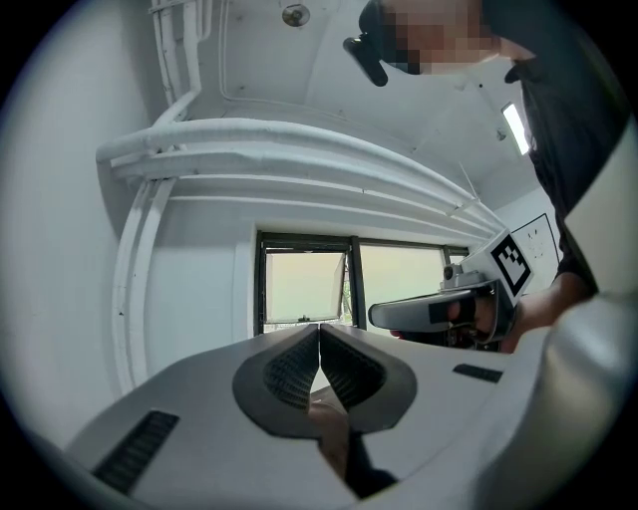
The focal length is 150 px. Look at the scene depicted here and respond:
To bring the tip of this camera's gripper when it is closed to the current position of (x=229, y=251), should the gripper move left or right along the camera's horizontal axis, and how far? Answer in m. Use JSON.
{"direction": "left", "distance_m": 0.606}

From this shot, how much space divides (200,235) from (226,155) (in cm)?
56.2

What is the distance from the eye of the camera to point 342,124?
1473 mm

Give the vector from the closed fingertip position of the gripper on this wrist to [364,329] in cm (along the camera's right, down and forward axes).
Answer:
(41.4, 65.3, 117.7)

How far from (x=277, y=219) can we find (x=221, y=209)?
428 millimetres

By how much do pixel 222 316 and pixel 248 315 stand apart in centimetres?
16.6

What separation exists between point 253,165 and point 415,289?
2.142 meters

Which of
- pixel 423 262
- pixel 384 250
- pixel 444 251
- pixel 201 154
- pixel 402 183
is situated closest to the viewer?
pixel 201 154

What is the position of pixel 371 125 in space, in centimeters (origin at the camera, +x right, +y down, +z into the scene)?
(67.6, -167.3, 154.1)

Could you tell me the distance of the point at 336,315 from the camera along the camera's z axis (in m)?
1.644

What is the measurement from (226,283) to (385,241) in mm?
1647

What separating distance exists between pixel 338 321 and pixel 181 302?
4.877 feet

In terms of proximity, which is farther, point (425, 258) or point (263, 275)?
point (425, 258)

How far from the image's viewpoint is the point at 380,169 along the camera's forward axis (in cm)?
97.2

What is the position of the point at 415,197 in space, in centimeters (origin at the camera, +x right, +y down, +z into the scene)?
(87.5, -51.1, 119.0)

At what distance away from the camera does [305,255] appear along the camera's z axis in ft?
4.871

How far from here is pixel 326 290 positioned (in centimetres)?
160.0

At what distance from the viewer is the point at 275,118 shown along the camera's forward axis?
121.3 centimetres

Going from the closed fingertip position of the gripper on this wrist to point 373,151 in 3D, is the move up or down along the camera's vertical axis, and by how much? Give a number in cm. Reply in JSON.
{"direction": "up", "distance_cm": 65.7}

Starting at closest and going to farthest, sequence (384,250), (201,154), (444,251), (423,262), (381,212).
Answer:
(201,154)
(381,212)
(384,250)
(423,262)
(444,251)

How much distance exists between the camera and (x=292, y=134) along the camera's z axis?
632 millimetres

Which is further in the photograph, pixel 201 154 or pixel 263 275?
pixel 263 275

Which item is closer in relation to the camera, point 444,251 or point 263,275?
point 263,275

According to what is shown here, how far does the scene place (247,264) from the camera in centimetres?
92.5

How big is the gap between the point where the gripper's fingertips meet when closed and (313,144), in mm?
857

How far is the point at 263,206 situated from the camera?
107.1 centimetres

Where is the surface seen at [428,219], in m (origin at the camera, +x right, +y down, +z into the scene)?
(1.371, -0.430, 1.630)
